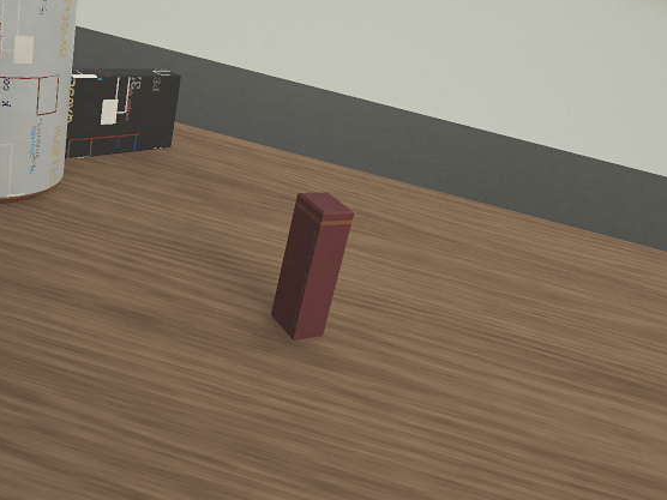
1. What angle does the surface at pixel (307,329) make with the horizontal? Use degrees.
~90 degrees
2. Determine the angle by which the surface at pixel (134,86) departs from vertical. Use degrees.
~0 degrees
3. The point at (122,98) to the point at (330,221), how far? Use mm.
~196 mm
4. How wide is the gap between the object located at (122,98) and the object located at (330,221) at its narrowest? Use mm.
~170 mm
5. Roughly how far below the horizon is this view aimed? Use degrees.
~24 degrees
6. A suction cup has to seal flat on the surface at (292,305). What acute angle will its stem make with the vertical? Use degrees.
~90 degrees
